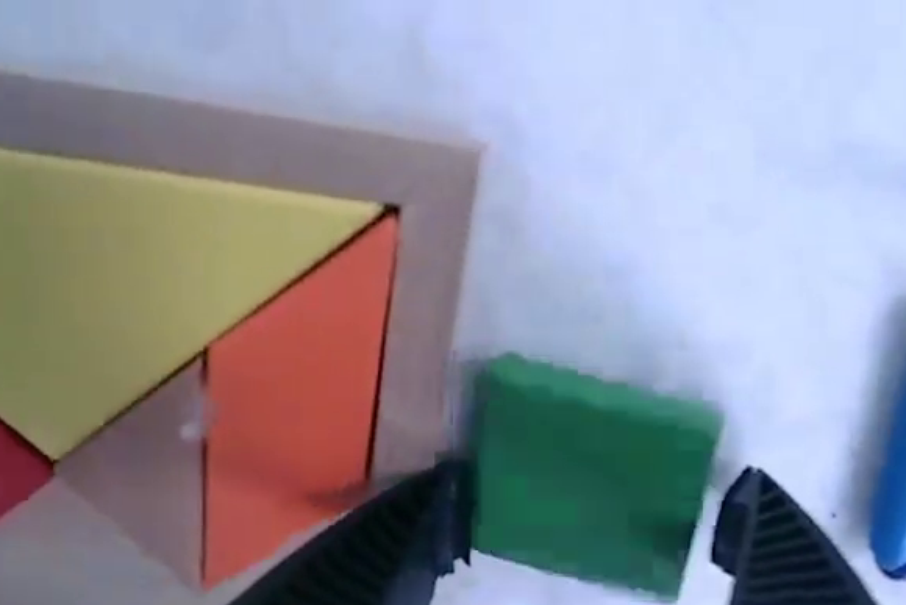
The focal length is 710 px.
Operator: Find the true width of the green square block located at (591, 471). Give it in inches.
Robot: About 1.7 inches.
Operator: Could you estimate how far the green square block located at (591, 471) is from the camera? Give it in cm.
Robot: About 12.3 centimeters.
